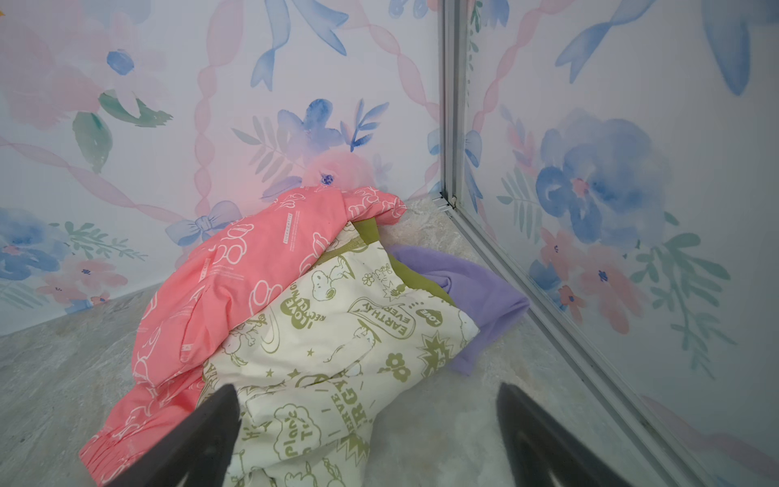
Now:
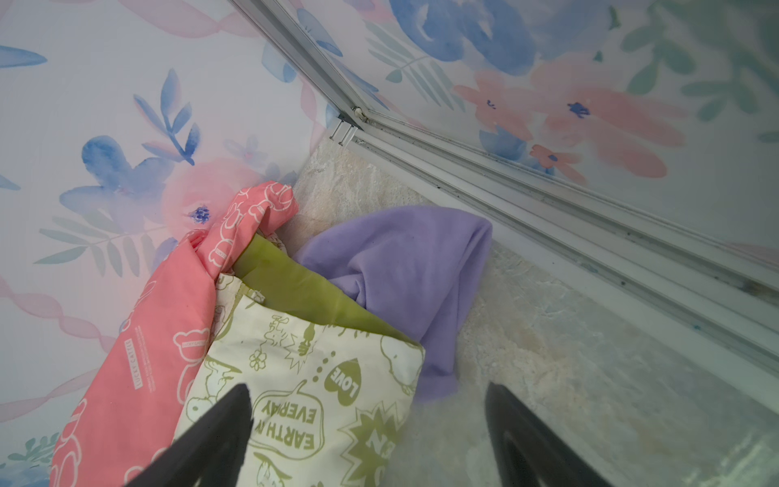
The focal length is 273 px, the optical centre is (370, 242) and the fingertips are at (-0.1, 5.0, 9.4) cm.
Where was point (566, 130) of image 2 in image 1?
[589, 284]
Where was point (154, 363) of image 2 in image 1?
[298, 237]
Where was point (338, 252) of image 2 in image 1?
[420, 263]
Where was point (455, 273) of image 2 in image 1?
[499, 314]
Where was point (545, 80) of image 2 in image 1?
[594, 253]
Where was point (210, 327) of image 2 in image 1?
[330, 244]
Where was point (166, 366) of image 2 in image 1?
[303, 245]
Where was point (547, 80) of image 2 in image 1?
[596, 253]
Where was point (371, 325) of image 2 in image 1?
[452, 302]
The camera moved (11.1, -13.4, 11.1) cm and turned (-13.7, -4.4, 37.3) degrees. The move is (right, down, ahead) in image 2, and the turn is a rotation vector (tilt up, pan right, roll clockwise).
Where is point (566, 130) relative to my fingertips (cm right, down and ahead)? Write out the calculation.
In image 1: (589, 284)
Lens distortion: small, but non-square pixels can throw off triangulation
Depth by eye ~ 18.3 cm
Right of the camera ~ 13.2 cm
Down from the camera ~ -7.1 cm
Offset = (right, down, depth) - fingertips = (13.2, -7.1, 18.3) - (-0.1, 5.0, 9.4) = (13.3, -12.1, 8.9) cm
Would the fingertips close on that exact spot? no
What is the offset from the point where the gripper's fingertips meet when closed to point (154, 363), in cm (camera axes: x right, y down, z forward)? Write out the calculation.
In image 1: (298, 237)
Lens distortion: small
With the camera's turn undone = (298, 237) rotated by (13.7, 4.4, -37.3) degrees = (309, 214)
Disparity in x = 309 - 154 = 155 px
Pixels from centre = 309 - 370 = -61 px
Depth = (focal length * move right - pixels from centre * move ahead) / disparity = (273 * 11.1 - (-61) * 11.1) / 155 = (3030.3 - (-677.1)) / 155 = 3707.4 / 155 = 23.9 cm
Right of the camera ~ -18.9 cm
Down from the camera ~ 9.9 cm
Offset = (right, down, depth) - fingertips = (-18.9, 9.9, 23.9) - (-0.1, 5.0, 9.4) = (-18.8, 4.9, 14.5) cm
Would the fingertips close on that exact spot? no
